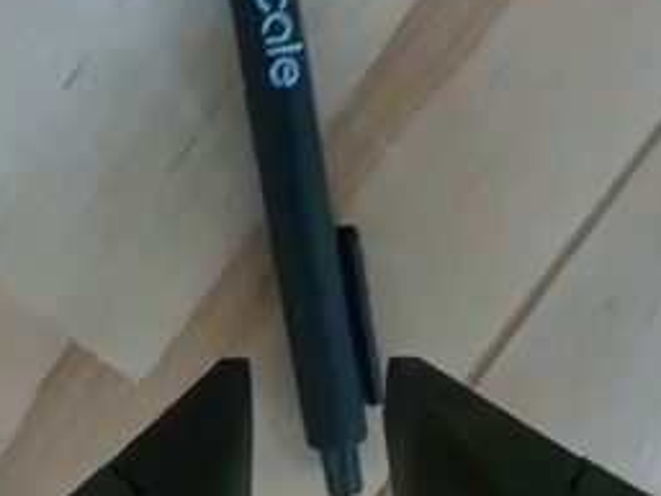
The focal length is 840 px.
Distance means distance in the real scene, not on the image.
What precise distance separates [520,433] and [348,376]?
0.046 metres

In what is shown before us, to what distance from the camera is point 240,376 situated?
0.326ft

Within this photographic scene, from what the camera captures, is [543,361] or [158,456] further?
[543,361]

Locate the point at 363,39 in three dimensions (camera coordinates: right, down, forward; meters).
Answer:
(0.005, -0.031, 0.126)

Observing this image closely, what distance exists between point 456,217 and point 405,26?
0.030 m

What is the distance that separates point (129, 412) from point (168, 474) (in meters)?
0.059

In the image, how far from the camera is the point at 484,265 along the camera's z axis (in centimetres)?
13.6

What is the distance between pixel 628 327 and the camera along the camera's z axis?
14.2 centimetres

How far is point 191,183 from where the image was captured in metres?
0.125

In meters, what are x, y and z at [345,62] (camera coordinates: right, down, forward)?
(0.002, -0.028, 0.126)

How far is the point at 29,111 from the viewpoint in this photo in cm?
11.8

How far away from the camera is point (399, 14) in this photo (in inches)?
4.99

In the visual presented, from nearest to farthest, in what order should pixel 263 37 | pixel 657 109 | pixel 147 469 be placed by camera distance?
pixel 147 469
pixel 263 37
pixel 657 109

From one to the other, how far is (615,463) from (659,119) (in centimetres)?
5.8

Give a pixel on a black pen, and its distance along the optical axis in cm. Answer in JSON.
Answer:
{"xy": [289, 109], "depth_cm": 11.9}

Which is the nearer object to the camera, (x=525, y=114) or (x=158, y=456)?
(x=158, y=456)

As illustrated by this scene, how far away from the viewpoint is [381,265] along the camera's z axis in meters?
0.133

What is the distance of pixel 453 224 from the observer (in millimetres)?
134
